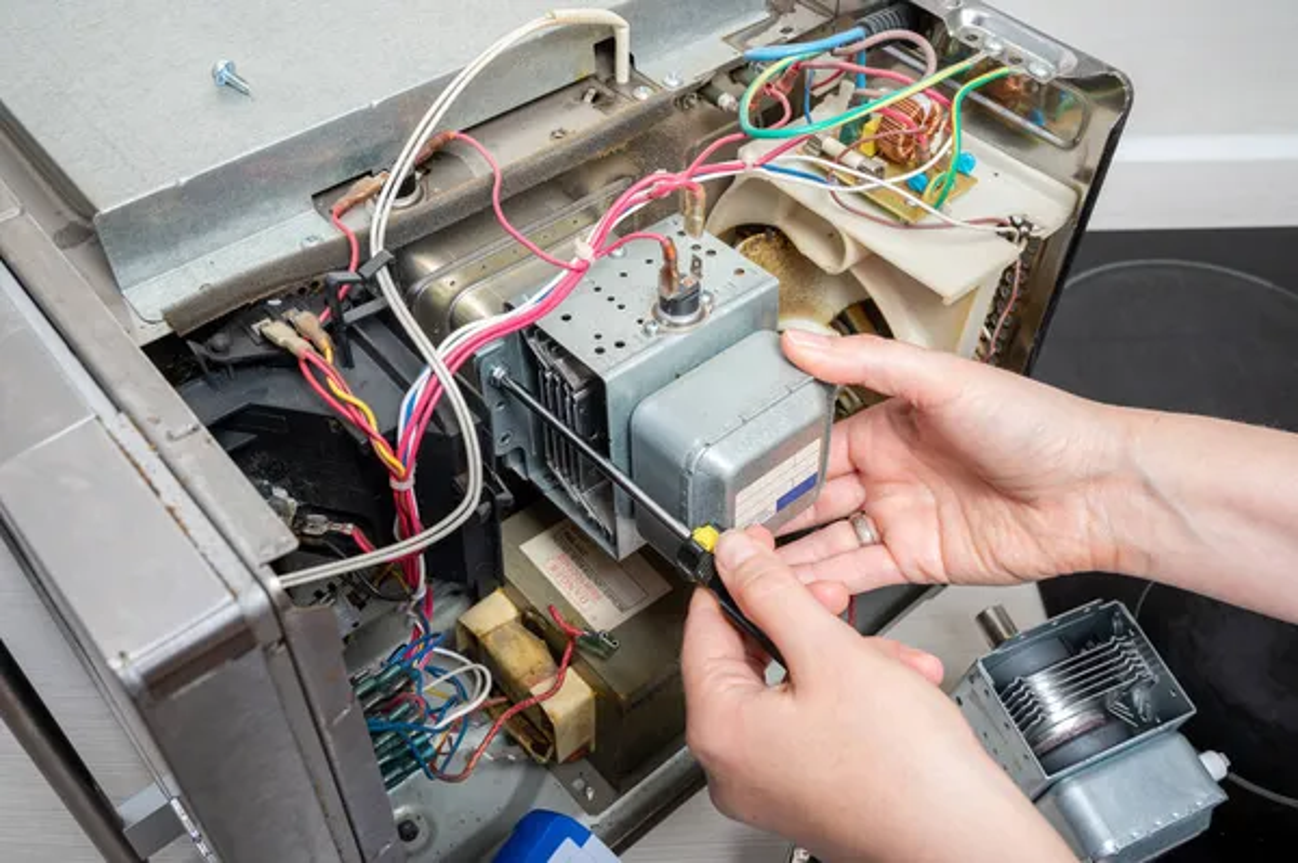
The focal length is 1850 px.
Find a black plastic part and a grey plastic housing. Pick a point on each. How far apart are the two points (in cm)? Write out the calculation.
Black plastic part: at (338, 450), depth ~ 75.3 cm
Grey plastic housing: at (732, 440), depth ~ 70.9 cm
Gap across the image ~ 15.8 cm
Depth gap = 75.3 - 70.9 = 4.4 cm
Total distance = sqrt(gap across the image**2 + depth gap**2) = sqrt(15.8**2 + 4.4**2) = 16.4 cm
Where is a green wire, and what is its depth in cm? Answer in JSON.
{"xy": [844, 115], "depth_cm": 81.3}
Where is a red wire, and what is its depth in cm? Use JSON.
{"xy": [511, 714], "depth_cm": 88.3}
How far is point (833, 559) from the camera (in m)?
0.88
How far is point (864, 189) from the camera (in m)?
0.82
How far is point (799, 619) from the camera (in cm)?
71.1
